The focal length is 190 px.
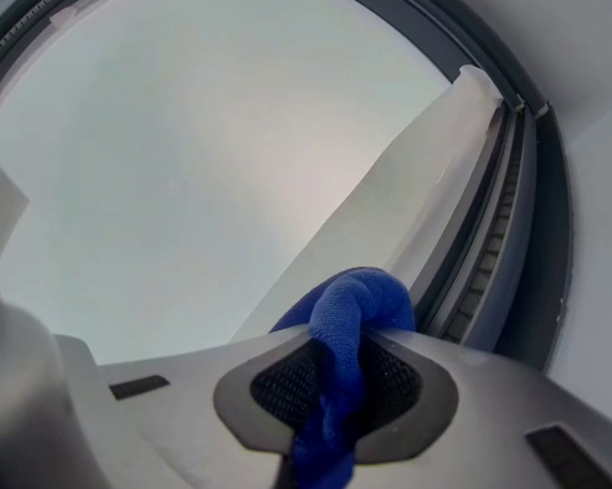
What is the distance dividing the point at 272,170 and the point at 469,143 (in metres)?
0.221

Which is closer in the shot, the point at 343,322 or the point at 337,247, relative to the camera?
the point at 343,322

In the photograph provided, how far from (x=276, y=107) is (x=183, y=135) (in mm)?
78

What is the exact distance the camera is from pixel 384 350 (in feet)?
0.246

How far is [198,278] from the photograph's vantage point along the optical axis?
12.4 centimetres

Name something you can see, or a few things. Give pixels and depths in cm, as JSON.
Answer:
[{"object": "blue cloth", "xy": [351, 303], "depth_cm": 9.3}]

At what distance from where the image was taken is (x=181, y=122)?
125 mm

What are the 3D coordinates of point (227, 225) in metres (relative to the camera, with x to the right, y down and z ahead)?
(-0.055, -0.013, 0.129)

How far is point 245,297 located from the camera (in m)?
0.129

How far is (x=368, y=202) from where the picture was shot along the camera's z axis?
5.65 inches

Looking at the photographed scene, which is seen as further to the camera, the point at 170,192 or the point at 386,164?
the point at 386,164

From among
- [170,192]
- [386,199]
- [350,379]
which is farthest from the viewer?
[386,199]

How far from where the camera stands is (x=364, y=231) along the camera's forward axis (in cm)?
13.9

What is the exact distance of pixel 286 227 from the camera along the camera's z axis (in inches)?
5.34

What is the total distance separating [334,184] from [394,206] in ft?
0.175

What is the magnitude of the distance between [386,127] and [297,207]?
12.4cm

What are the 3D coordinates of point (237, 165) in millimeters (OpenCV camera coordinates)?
(-52, -57, 131)

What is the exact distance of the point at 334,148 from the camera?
0.144m
